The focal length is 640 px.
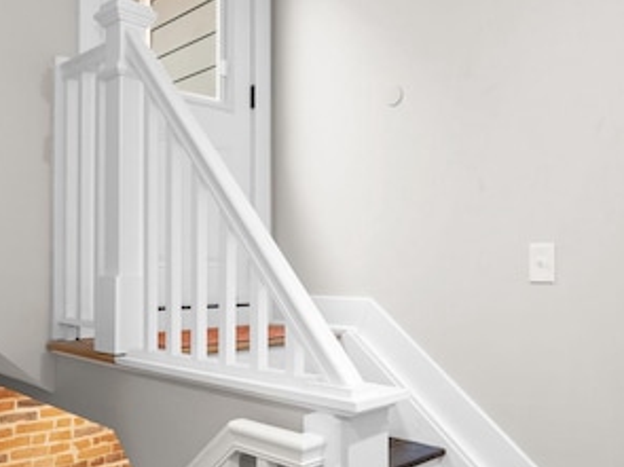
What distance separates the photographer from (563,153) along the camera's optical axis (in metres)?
2.11

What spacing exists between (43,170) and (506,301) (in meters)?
1.62

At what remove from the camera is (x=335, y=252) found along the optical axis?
277cm

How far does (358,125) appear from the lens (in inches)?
107

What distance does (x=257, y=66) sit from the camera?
10.00 ft

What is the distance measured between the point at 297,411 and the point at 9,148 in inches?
52.8

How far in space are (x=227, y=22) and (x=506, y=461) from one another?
218 centimetres

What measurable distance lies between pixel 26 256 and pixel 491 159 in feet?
5.26

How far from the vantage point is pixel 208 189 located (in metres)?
1.57

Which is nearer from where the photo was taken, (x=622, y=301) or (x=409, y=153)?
(x=622, y=301)

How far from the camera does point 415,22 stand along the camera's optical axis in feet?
8.26

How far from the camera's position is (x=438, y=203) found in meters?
2.42

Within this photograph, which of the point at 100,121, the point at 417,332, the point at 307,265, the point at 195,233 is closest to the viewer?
the point at 195,233

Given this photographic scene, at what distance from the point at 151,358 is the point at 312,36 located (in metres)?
1.79

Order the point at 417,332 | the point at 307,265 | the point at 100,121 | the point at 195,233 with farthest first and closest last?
the point at 307,265 → the point at 417,332 → the point at 100,121 → the point at 195,233

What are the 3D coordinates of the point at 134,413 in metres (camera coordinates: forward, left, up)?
(1.72, 0.49, -0.49)

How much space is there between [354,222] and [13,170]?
52.5 inches

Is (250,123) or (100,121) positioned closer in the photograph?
(100,121)

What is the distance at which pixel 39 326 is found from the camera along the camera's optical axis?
2061 millimetres

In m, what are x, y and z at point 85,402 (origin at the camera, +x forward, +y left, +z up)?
(1.89, 0.69, -0.51)

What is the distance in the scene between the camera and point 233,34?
2.97 metres

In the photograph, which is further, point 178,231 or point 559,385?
point 559,385

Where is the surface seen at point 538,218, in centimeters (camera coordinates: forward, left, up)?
(215, -74, 5)
